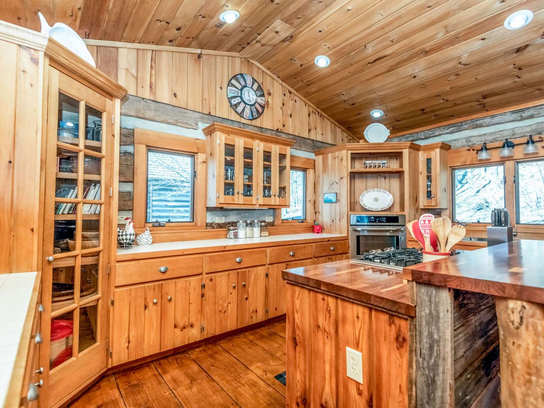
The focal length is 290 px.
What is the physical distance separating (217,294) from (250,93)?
2.44 meters

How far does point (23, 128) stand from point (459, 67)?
3.79 metres

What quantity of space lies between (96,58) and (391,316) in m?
3.03

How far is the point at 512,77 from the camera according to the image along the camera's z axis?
9.85 feet

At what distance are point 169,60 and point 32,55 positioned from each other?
1605 mm

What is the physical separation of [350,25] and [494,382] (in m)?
3.00

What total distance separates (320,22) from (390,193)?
2430 millimetres

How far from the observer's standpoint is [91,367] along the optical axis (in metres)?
1.91

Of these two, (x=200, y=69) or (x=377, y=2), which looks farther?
(x=200, y=69)

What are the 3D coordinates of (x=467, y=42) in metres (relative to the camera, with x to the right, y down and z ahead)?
(1.89, -1.56, 2.72)

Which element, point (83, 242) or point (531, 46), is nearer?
point (83, 242)

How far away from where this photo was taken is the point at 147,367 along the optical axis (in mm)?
2196

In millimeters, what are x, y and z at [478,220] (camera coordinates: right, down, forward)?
(2832, 233, 3863)

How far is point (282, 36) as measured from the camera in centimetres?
308

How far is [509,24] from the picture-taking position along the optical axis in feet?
8.01

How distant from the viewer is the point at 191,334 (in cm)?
241

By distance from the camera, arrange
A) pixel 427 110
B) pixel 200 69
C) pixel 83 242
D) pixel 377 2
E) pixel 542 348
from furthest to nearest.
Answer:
1. pixel 427 110
2. pixel 200 69
3. pixel 377 2
4. pixel 83 242
5. pixel 542 348

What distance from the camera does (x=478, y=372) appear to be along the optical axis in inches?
41.4

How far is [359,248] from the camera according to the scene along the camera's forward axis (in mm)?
3903

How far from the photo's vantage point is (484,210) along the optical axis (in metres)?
3.81

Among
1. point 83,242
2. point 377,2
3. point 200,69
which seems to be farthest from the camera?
point 200,69

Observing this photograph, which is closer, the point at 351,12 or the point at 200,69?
the point at 351,12

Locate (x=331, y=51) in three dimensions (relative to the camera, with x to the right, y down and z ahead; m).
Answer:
(0.67, -1.71, 3.19)
